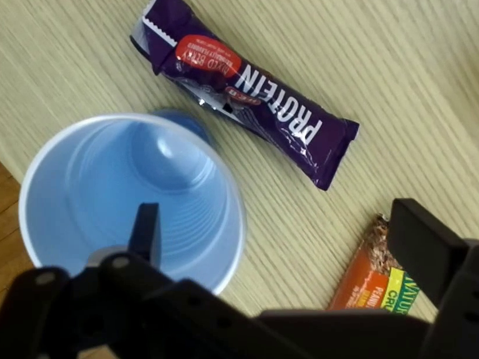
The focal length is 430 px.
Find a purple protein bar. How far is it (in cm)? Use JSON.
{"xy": [249, 93], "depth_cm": 23.5}
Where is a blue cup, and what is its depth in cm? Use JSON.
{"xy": [191, 198], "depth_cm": 28.1}
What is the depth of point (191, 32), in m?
0.234
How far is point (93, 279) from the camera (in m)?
0.115
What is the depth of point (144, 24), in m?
0.235
